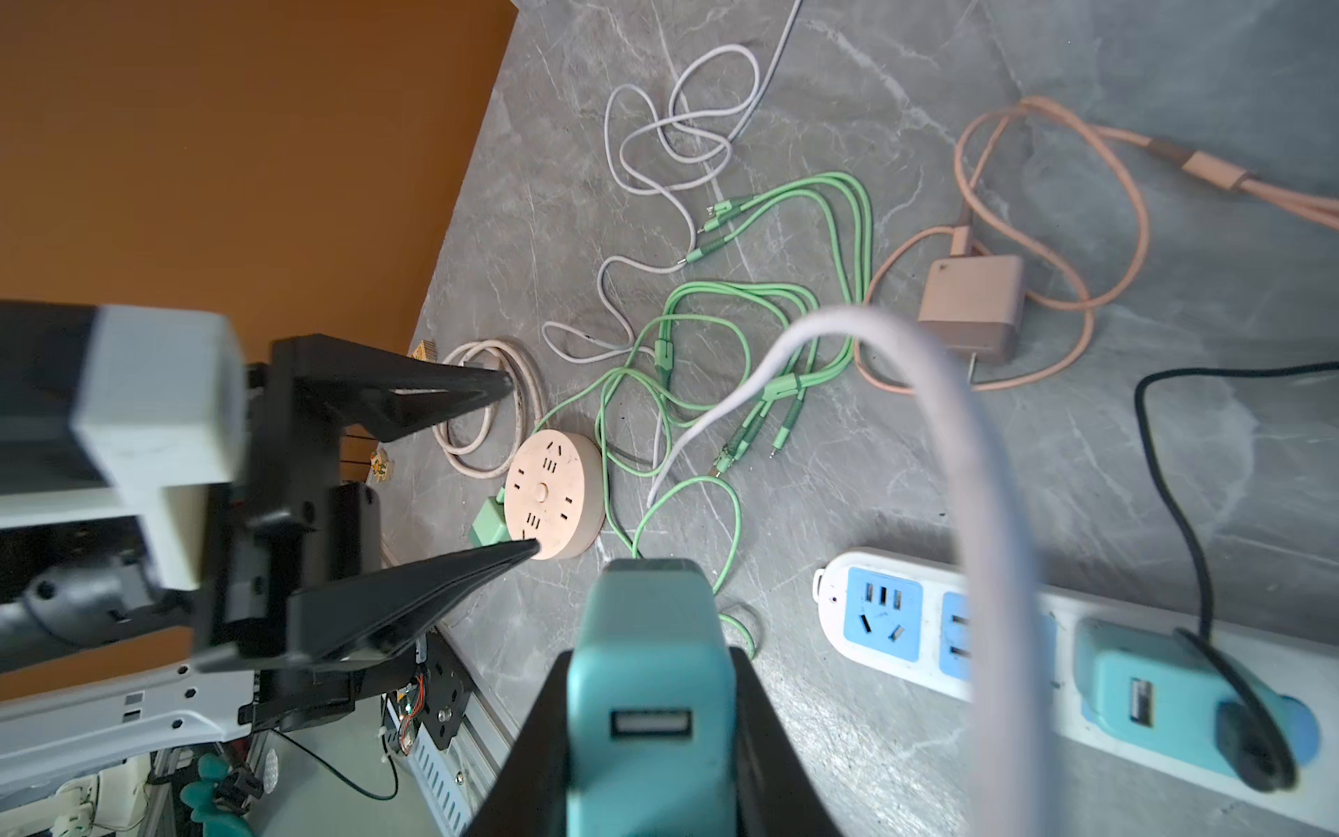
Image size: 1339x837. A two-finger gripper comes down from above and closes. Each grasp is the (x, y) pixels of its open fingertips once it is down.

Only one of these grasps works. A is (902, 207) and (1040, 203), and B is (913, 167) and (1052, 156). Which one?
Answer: B

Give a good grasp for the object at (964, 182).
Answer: [[937, 172], [1013, 172]]

